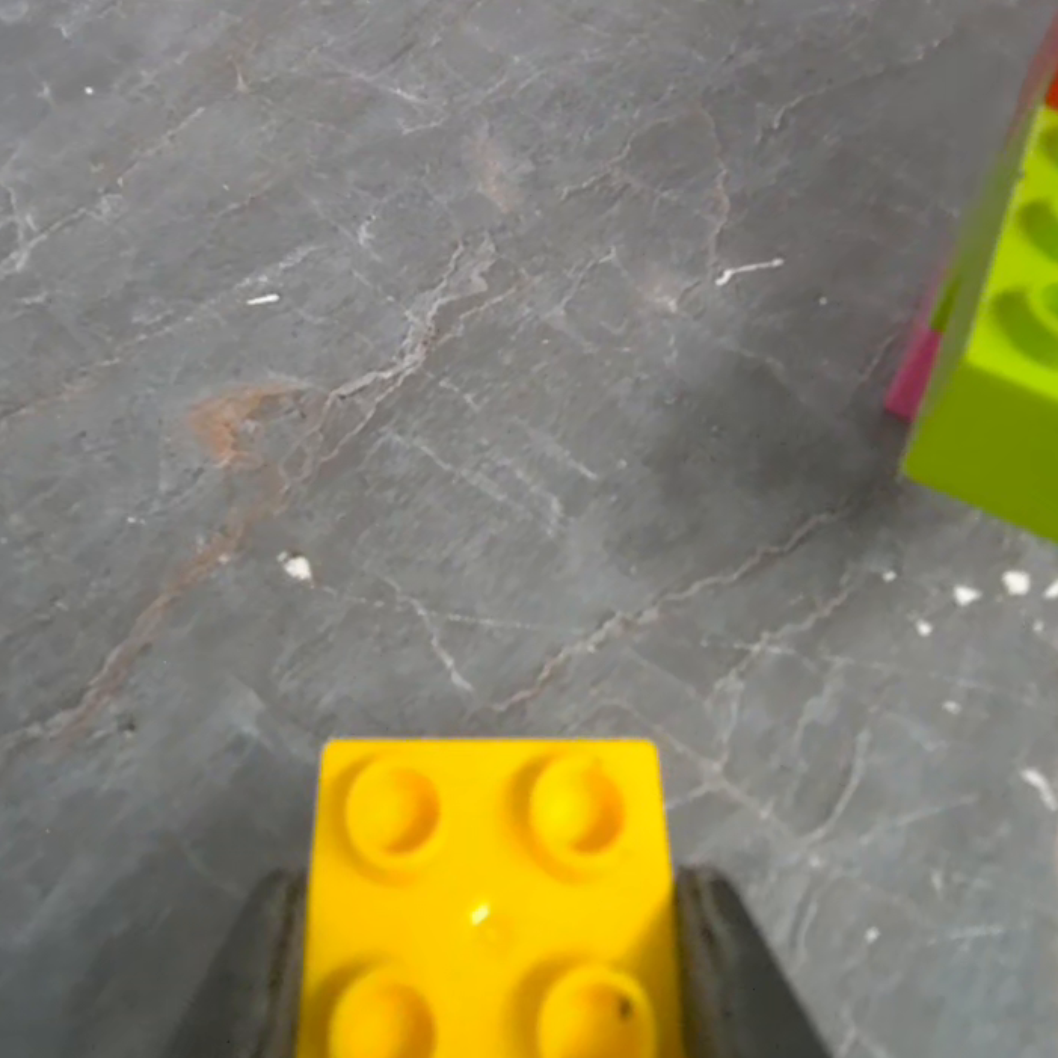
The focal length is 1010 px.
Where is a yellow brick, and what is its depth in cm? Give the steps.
Position in the image: (491, 1055)
Endpoints: (304, 962), (676, 962)
Apparent size = 676 - 304 = 372 px
True size ≈ 3.1 cm
Distance from the camera = focal length × true size / apparent size = 1010 × 3.1 / 372 = 8.4 cm
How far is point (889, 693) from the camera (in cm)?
14.4
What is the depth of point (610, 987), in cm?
8.1
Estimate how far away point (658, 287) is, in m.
0.191
